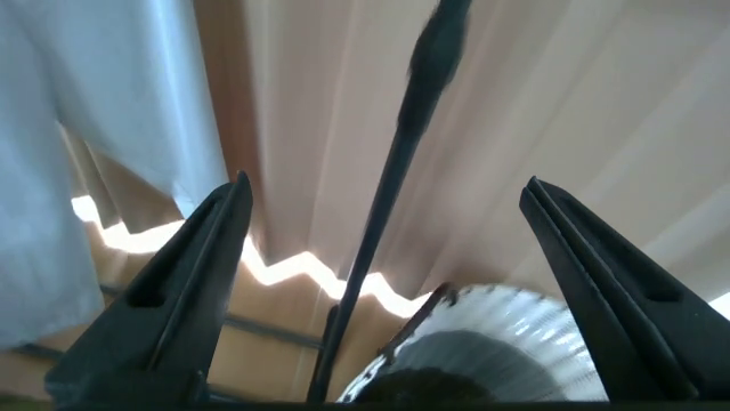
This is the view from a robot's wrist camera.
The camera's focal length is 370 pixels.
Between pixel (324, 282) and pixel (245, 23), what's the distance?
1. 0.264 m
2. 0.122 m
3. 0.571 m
3
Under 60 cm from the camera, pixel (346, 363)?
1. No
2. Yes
1
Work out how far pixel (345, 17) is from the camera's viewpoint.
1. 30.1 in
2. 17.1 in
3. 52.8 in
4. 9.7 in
2
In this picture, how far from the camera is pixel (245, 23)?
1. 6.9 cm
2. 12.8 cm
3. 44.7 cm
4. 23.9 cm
3
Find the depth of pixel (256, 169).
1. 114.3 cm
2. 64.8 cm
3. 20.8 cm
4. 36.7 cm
2
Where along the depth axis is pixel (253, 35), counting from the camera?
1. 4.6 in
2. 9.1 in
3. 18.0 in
3
